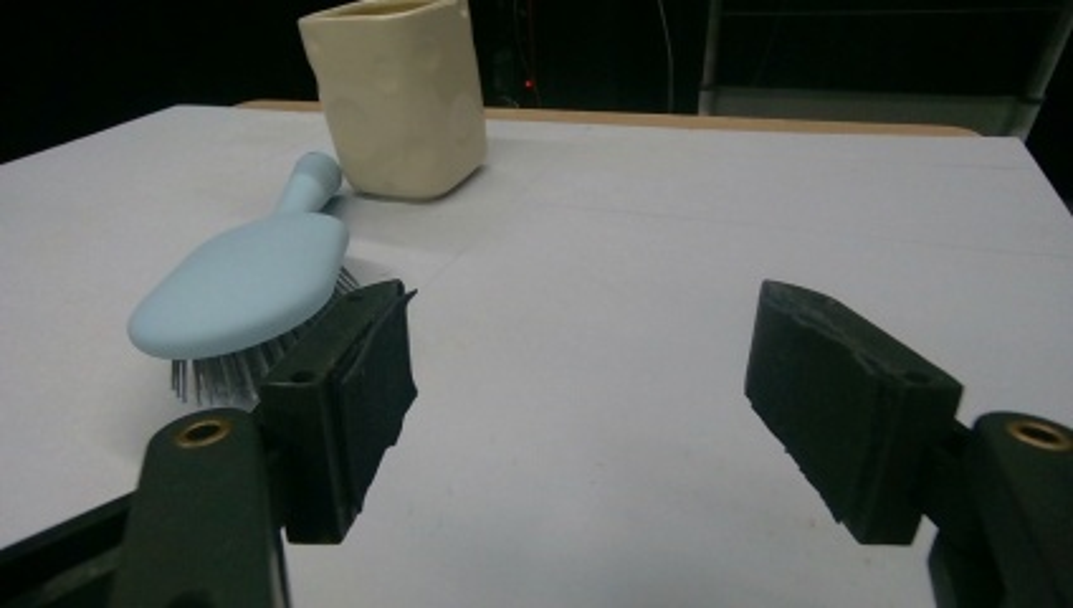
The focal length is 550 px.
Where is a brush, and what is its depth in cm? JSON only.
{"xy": [234, 307], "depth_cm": 18.8}
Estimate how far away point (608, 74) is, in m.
1.587
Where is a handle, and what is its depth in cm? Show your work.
Pixel: (315, 183)
Edges: (290, 177), (328, 196)
Size in the image = √((328 - 290)² + (196 - 177)²) = 42 px
Real size ≈ 2.4 cm
Depth = focal length · real size / size in the image = 550 · 2.4 / 42 = 31.4 cm
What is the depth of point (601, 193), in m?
0.333
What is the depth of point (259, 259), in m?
0.215
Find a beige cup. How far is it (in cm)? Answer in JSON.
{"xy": [388, 46], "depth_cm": 28.8}
